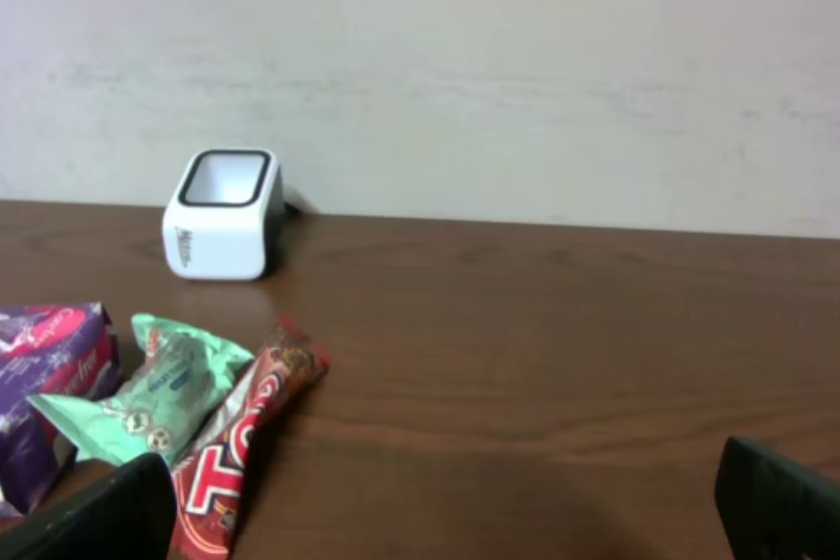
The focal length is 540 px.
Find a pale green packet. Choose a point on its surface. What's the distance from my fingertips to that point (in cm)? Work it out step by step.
Where the fingertips would meet: pixel (431, 497), depth ≈ 9.5 cm
Pale green packet: pixel (149, 417), depth ≈ 28.3 cm
Forward = object depth - fingertip depth = 28.3 - 9.5 = 18.8 cm
Right of the fingertips ≈ -14.8 cm
Down from the fingertips ≈ 2.7 cm
Total distance = √(forward² + right² + down²) = √(18.8² + (-14.8)² + 2.7²) = 24.1 cm
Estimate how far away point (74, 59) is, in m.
0.553
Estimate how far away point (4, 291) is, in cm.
46.3
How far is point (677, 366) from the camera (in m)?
0.392
